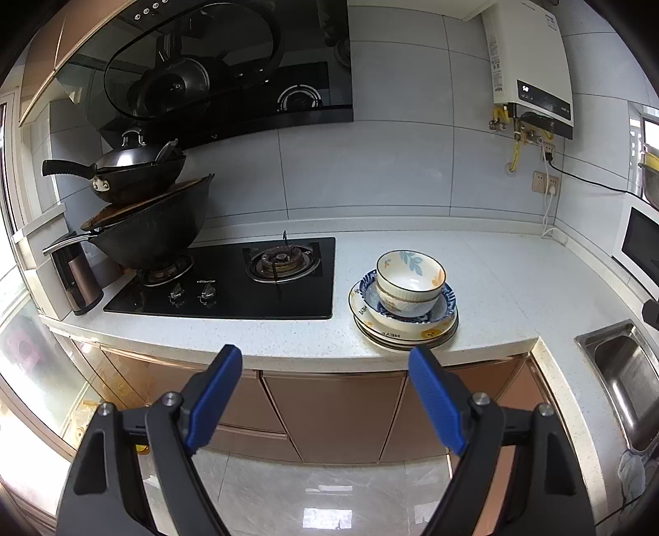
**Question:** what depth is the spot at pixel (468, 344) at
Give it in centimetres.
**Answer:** Roughly 41 cm from the viewpoint.

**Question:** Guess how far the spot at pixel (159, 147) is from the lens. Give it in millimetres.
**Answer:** About 503 mm from the camera.

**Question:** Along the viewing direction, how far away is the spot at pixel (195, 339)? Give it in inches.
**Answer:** Estimated at 18 in.

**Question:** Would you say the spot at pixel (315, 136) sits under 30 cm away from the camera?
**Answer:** No.

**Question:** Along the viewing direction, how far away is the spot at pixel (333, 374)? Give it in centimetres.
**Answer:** 46 cm, roughly.

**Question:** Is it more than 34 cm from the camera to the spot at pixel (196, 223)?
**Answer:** Yes.

